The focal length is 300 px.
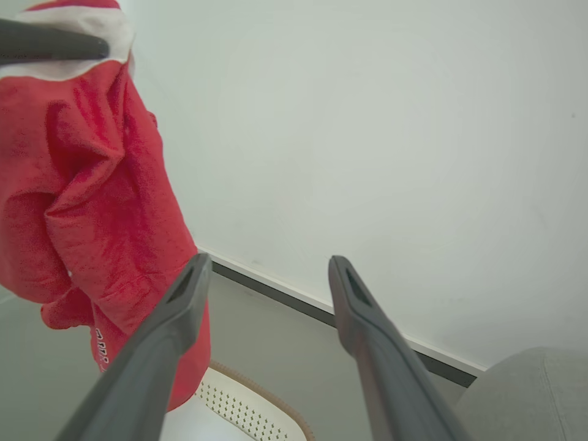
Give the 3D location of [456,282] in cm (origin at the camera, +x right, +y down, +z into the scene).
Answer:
(33.9, 12.9, 63.8)

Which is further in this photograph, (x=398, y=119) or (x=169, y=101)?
(x=169, y=101)

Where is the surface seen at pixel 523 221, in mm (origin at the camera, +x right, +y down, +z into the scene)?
(409, 2, 551)

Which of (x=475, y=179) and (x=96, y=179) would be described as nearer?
(x=96, y=179)

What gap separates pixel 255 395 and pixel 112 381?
1.594 ft

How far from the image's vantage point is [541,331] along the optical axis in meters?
0.59

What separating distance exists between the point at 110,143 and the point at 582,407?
485 millimetres

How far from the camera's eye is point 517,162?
0.53 m

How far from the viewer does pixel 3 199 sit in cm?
12.8

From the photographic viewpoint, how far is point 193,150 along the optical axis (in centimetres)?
87.4

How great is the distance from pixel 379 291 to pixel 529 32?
54.6 centimetres

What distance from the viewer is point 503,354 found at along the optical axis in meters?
0.64

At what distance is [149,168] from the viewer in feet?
0.54

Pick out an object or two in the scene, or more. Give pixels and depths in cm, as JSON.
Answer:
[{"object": "basket", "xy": [240, 407], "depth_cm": 48.2}]

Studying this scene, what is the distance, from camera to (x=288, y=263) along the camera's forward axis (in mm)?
838

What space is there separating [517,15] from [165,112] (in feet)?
2.71

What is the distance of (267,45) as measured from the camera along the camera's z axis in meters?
0.67
